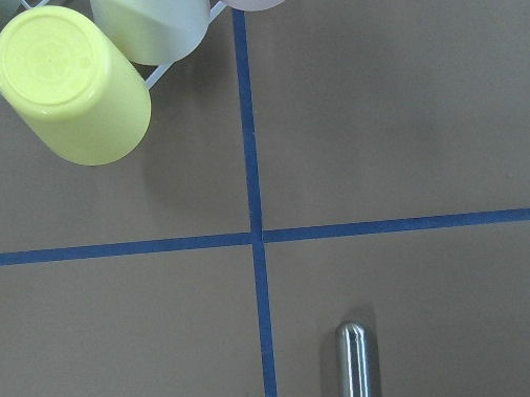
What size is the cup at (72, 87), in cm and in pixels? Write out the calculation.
Physical span ≈ 9.4 cm
Edges: (10, 21), (131, 149)
Apparent span = √((131 - 10)² + (149 - 21)²) = 176 px
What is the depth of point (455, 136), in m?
0.39
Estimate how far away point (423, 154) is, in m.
0.39
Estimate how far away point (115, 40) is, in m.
0.29
